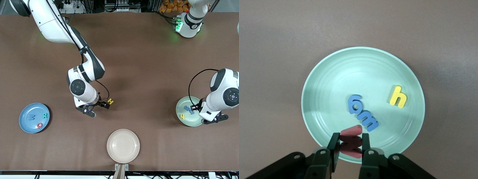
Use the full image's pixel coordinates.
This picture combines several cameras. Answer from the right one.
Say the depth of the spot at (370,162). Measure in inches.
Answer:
4.1 in
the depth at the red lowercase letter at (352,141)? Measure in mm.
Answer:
146 mm
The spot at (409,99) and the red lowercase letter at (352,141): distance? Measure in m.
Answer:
0.132 m
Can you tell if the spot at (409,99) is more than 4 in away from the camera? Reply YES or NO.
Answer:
YES
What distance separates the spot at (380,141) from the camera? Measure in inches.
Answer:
10.3 in
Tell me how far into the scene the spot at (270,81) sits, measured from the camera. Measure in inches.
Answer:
10.5 in
